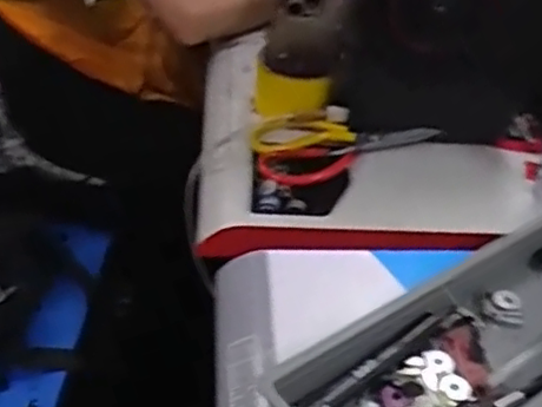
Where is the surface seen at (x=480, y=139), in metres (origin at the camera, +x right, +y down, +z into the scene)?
(0.210, -0.063, 0.754)

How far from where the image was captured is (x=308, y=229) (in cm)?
66.3

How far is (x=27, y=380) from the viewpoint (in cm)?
87.0

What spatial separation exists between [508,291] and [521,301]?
0.044 feet

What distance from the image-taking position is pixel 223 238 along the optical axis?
26.21 inches

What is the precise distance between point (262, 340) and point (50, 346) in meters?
0.449

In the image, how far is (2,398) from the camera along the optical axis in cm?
85.1

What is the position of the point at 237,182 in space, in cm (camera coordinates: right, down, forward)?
(-3.0, -1.8, 70.6)

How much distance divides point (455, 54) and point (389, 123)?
9.2 centimetres

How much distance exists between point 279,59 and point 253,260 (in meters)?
0.227

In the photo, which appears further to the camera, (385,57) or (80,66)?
(80,66)

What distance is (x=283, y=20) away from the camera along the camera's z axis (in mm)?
702

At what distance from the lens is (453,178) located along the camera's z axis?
0.730m

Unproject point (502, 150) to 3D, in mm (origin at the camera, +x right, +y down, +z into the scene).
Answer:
(233, -52, 753)

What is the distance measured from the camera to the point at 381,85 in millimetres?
720

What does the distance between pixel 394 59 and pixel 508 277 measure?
23.0cm

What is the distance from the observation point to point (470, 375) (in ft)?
1.697

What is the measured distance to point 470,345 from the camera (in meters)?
0.536

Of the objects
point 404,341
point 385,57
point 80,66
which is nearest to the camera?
point 404,341

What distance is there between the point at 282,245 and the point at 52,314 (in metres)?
0.424

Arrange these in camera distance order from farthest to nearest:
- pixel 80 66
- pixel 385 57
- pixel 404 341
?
pixel 80 66 > pixel 385 57 > pixel 404 341

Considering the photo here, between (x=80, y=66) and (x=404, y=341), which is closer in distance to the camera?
(x=404, y=341)
